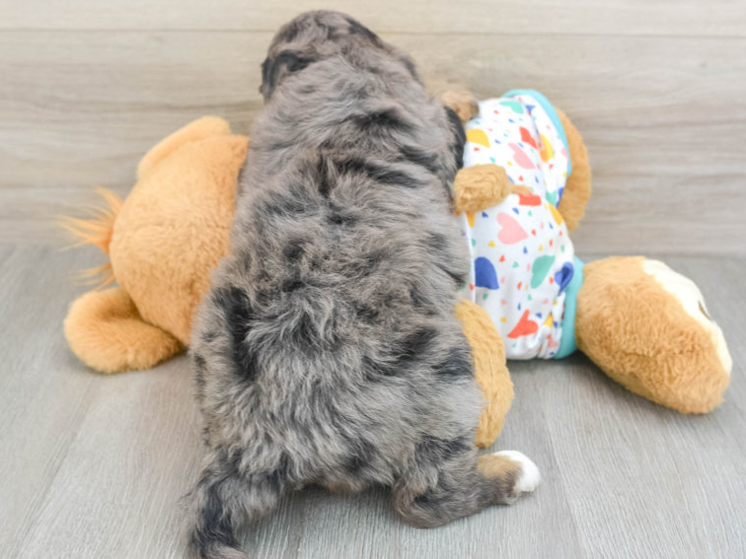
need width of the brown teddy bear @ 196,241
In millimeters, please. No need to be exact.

204mm.

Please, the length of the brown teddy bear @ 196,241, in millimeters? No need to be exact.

390mm.

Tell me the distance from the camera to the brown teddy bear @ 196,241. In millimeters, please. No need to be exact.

510mm.

